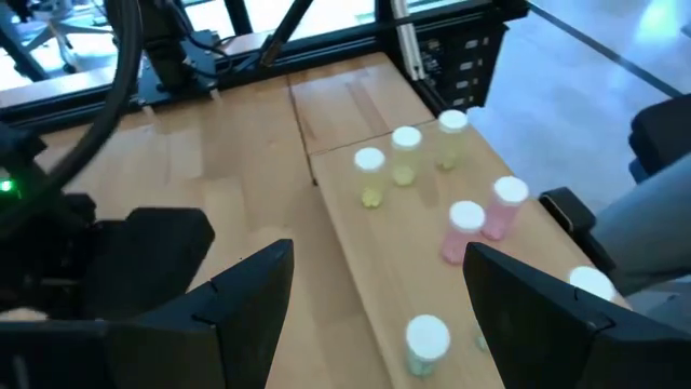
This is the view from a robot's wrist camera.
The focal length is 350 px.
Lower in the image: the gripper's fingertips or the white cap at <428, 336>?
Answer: In the image, the white cap at <428, 336> appears lower than the gripper's fingertips.
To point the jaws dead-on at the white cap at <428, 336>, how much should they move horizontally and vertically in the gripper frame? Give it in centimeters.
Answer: Aligning the claw with the white cap at <428, 336> in the gripper frame takes 3.8 centimeters to the right and 9.6 centimeters down.
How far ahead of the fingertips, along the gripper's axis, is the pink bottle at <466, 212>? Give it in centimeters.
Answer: The pink bottle at <466, 212> lies ahead of the gripper tips, along the gripper axis, by 15.0 centimeters.
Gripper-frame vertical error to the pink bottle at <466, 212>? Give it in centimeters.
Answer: The up/down offset of the pink bottle at <466, 212> from the tool axis, in the gripper frame, is 4.5 centimeters down.
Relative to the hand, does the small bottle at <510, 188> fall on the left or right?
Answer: Horizontally, the small bottle at <510, 188> is offset from the gripper to the right.
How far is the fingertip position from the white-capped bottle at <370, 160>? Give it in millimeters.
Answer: The white-capped bottle at <370, 160> sits 207 millimeters from the gripper's fingertips.
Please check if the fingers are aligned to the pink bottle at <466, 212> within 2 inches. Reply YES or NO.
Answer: NO
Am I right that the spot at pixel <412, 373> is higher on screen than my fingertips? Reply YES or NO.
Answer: NO.
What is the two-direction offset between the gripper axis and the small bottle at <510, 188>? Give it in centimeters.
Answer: The sideways and vertical offset from the gripper's axis to the small bottle at <510, 188> is 11.8 centimeters to the right and 3.2 centimeters down.
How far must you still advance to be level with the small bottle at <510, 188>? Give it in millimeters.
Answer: Depth-wise, along the approach, the small bottle at <510, 188> lies in front of the fingers by 167 millimeters.
